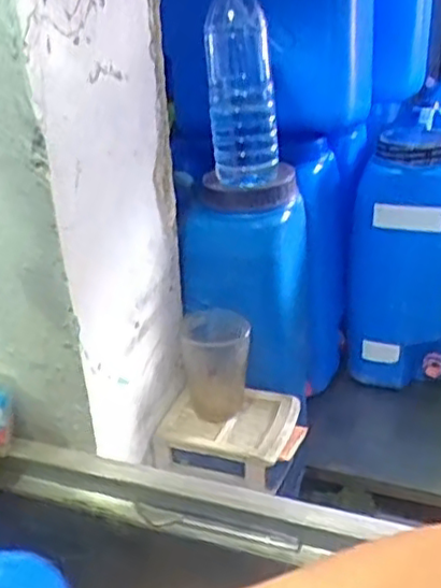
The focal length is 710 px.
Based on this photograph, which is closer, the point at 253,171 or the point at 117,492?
the point at 117,492

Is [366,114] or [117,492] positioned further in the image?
[366,114]

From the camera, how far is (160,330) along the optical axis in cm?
90.7

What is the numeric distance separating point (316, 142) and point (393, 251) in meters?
0.22

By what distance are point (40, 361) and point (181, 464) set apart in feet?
0.95

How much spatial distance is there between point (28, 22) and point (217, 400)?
1.802 feet

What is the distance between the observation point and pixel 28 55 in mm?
574

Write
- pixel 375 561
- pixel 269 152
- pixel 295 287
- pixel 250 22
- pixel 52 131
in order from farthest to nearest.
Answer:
pixel 295 287 > pixel 269 152 > pixel 250 22 > pixel 52 131 > pixel 375 561

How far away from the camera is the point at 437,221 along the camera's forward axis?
3.660ft

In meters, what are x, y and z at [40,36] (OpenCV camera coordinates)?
(-0.147, -0.211, 0.582)

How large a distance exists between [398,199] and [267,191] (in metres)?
0.27

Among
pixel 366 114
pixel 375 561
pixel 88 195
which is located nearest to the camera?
pixel 375 561

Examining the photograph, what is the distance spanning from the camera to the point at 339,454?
118.4cm

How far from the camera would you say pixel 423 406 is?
125.6cm

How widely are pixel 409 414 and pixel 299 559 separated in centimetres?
65.9

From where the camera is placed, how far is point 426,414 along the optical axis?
1.25 m

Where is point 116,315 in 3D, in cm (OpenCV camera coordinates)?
(-11.6, 2.4, 78.7)

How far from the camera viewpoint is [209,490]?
677 mm

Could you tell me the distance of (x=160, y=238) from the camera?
871mm

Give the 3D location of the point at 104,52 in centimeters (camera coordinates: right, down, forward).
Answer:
(-11.1, -23.2, 68.5)

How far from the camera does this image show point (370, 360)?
49.37 inches

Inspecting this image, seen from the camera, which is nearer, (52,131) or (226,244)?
(52,131)

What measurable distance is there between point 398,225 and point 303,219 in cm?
20.2
